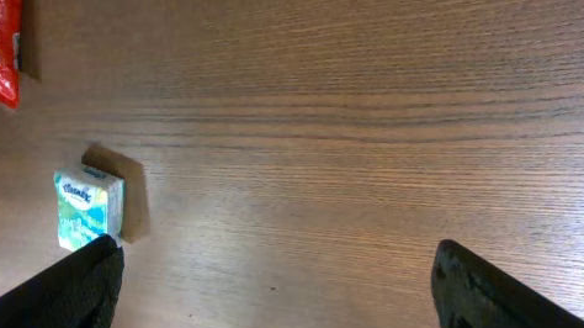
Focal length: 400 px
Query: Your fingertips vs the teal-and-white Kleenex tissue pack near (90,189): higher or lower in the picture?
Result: lower
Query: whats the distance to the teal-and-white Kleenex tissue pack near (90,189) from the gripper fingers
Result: 10.3 inches
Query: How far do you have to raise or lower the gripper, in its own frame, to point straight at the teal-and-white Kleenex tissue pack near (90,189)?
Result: 4.4 inches down
